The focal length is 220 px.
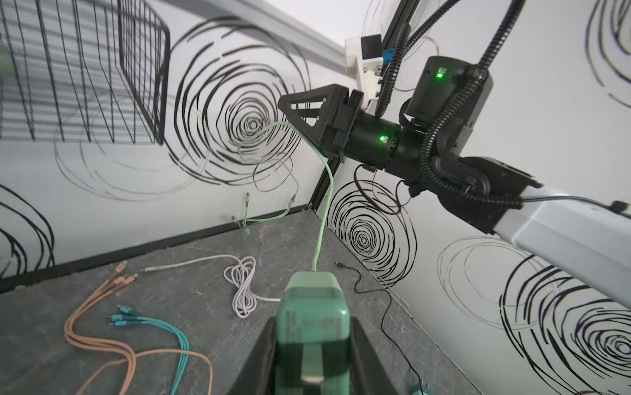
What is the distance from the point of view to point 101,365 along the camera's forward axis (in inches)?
11.35

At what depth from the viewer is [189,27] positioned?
308mm

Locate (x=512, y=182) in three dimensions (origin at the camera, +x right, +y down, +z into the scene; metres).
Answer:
(0.177, -0.015, 0.196)

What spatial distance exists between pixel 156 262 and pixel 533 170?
2.425 feet

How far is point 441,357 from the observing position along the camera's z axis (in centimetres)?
50.7

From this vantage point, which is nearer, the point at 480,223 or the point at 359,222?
the point at 480,223

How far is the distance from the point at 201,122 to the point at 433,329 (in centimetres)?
71.9

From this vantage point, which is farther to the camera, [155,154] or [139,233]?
[139,233]

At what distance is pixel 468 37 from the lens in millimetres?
463

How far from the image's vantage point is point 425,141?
0.23 metres

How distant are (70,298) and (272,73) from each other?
1.552ft

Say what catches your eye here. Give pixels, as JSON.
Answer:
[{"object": "cable", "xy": [322, 219]}]

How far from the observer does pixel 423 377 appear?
0.45 metres

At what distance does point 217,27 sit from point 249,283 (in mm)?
424

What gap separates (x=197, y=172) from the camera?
45.0 cm

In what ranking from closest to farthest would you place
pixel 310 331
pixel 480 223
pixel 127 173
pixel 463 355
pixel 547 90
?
pixel 310 331, pixel 480 223, pixel 127 173, pixel 547 90, pixel 463 355

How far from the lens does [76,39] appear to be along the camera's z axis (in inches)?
9.97

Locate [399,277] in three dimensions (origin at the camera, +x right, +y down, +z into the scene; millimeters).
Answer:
(248, 208, 636)
